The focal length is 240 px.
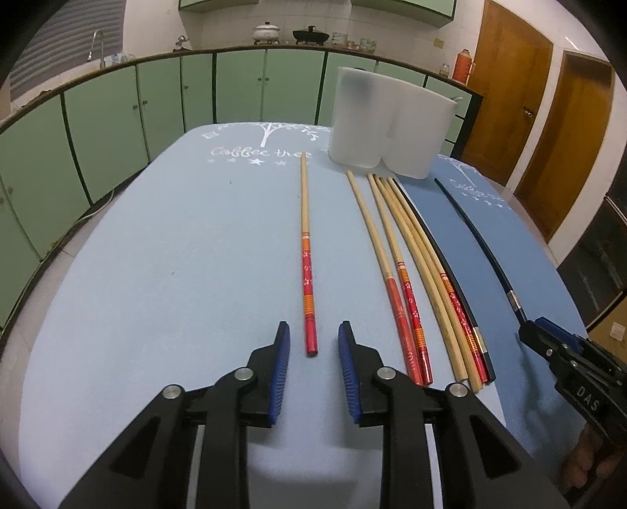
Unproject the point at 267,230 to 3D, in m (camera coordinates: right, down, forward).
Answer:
(-0.035, -0.027, 0.178)

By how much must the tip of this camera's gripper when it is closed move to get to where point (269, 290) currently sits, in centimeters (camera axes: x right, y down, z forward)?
(-2.6, -2.0, 1.3)

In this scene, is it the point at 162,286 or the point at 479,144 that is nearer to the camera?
the point at 162,286

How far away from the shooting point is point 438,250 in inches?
7.33

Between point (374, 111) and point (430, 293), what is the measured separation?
0.202 metres

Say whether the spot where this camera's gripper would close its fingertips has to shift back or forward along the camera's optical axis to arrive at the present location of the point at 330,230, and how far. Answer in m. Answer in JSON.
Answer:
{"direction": "forward", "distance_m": 0.057}

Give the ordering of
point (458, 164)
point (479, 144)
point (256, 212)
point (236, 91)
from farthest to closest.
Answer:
1. point (479, 144)
2. point (236, 91)
3. point (458, 164)
4. point (256, 212)

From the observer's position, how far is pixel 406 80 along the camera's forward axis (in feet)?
4.041

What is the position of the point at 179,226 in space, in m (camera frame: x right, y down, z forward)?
(-0.108, -0.032, 0.170)

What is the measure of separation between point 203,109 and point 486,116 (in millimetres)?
2629

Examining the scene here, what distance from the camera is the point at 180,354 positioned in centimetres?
10.8

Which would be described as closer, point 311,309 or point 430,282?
point 311,309

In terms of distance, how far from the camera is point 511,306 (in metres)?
0.159

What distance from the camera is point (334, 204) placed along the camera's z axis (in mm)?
213

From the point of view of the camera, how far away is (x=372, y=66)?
1215mm

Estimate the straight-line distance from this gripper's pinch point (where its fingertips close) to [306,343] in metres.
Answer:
0.010

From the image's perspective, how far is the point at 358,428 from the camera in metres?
0.095

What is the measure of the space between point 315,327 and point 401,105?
250 mm

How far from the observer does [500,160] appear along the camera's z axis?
5.962 feet

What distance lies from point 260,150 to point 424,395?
30.4 cm

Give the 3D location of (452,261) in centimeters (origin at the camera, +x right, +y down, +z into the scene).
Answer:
(12.1, -0.4, 18.5)

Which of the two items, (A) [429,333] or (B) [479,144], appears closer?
(A) [429,333]

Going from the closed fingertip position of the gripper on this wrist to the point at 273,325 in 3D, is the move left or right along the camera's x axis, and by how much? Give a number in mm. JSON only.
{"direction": "left", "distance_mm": 22}

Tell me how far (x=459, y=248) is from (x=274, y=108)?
1.951 meters

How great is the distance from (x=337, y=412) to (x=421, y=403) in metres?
0.053

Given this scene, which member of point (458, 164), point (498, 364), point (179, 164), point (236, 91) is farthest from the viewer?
point (236, 91)

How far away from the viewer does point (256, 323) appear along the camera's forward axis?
0.128 meters
